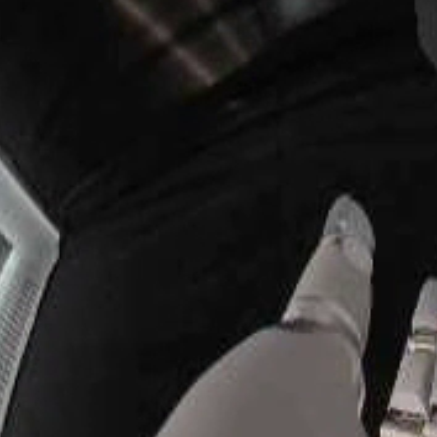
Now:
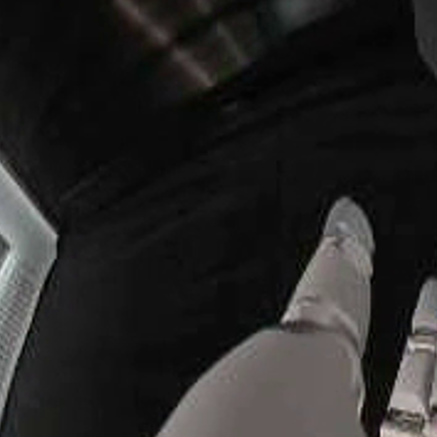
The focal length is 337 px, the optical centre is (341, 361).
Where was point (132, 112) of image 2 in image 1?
[132, 111]
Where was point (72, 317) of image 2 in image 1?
[74, 316]
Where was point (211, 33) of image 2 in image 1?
[211, 30]
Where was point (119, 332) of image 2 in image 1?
[121, 331]
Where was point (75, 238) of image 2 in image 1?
[77, 237]
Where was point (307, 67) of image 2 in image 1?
[308, 65]
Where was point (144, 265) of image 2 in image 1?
[145, 264]
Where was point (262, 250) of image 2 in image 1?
[264, 248]
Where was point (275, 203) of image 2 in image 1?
[276, 201]
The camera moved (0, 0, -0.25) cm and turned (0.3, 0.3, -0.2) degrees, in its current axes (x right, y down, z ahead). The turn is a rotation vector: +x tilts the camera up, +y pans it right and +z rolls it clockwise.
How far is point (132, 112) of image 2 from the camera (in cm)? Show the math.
Match in image 1: (132, 111)
Lens distortion: too large to triangulate
Depth by eye ≈ 100.6 cm
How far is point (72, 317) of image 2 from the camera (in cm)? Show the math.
Match in image 1: (74, 316)
Lens distortion: too large to triangulate
Depth by eye ≈ 108.1 cm
